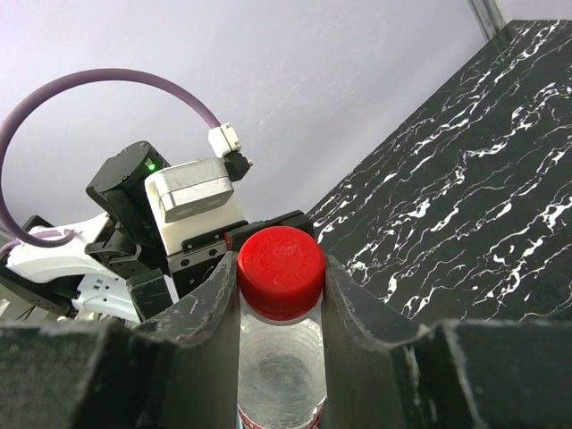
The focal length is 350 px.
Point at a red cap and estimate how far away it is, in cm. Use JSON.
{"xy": [280, 271], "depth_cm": 12.4}
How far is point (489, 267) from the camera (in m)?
0.452
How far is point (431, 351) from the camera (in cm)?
4.1
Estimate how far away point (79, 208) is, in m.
0.741
